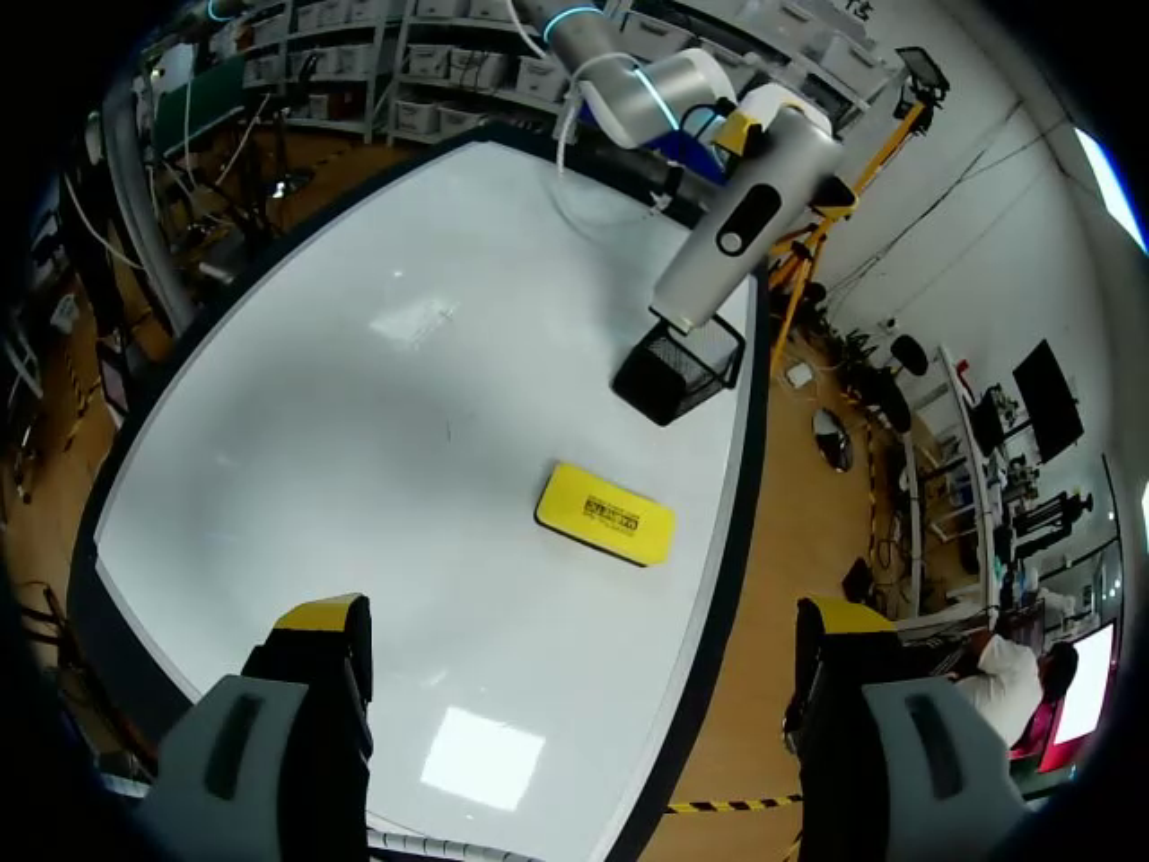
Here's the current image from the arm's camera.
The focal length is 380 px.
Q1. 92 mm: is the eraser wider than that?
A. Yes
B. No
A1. B

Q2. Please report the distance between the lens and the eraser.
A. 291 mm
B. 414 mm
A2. A

